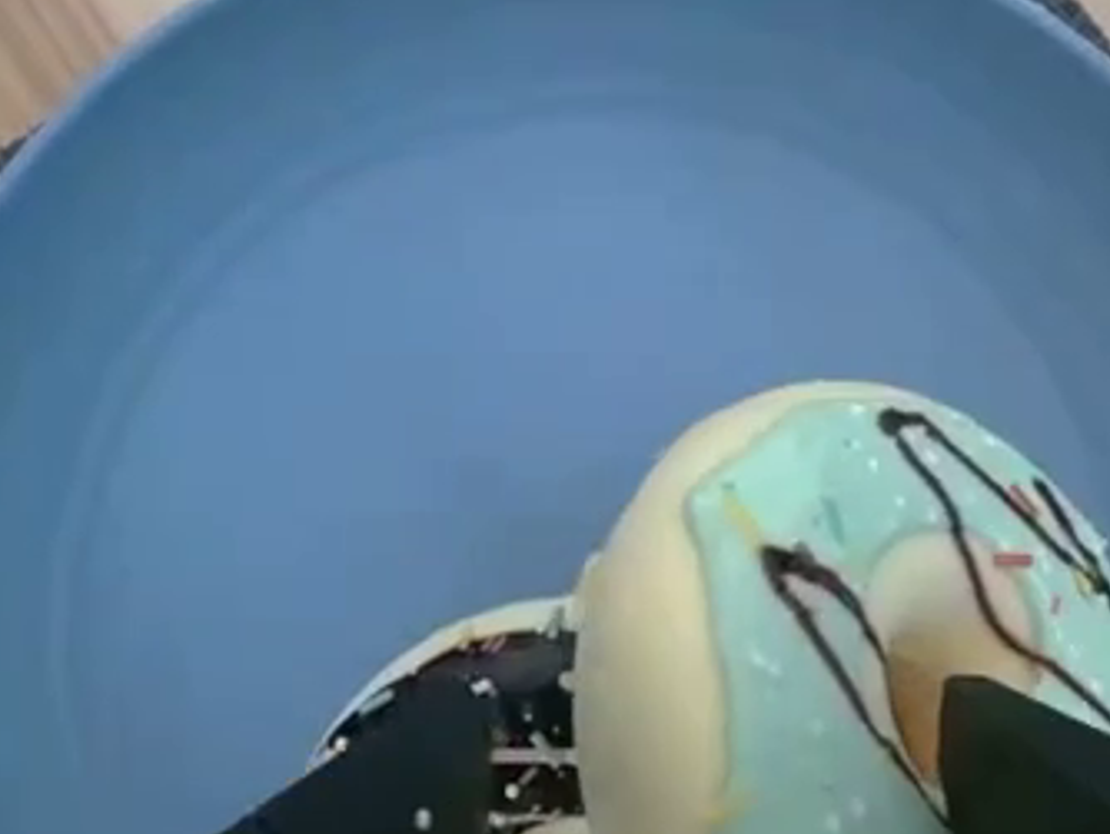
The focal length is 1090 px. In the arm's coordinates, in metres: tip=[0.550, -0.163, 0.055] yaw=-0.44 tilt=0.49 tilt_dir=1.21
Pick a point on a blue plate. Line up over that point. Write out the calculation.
Blue plate: at (214, 360)
Going straight down, the gripper lands at: (723, 716)
Gap right in the image ≈ -0.072 m
Gap up in the image ≈ 0.050 m
Image right, in the arm's axes = (cos(yaw), sin(yaw)) = (cos(-0.44), sin(-0.44)) = (0.905, -0.426)
Image up, in the arm's axes = (-sin(yaw), cos(yaw)) = (0.426, 0.905)
Move = gap right × image right + gap up × image up = -0.072 × (0.905, -0.426) + 0.050 × (0.426, 0.905) = (-0.044, 0.076) m
Target = tip + move = (0.550, -0.163) + (-0.044, 0.076) = (0.506, -0.087) m
Length of the move = √((-0.044)² + 0.076²) = 0.088 m
Already lined up (within 0.02 m)? 0.088 ≥ 0.02, so no
